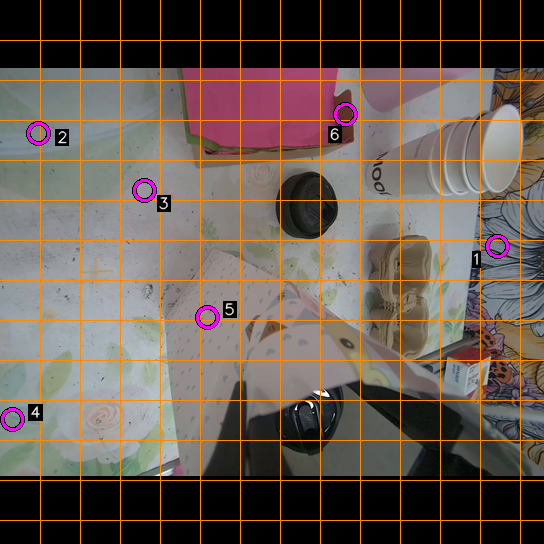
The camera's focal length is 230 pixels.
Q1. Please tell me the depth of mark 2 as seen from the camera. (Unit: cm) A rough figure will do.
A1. Looks like 20 centimeters.

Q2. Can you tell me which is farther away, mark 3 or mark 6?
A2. I think mark 6.

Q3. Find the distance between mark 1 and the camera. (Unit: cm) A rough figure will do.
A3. Somewhere near 66 centimeters.

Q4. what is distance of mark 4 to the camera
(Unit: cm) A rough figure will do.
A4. 23 centimeters.

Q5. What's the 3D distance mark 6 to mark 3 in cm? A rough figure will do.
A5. About 28 centimeters.

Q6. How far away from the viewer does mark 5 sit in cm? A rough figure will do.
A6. About 20 centimeters from the camera.

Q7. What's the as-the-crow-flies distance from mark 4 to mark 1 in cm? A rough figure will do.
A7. About 99 centimeters apart.

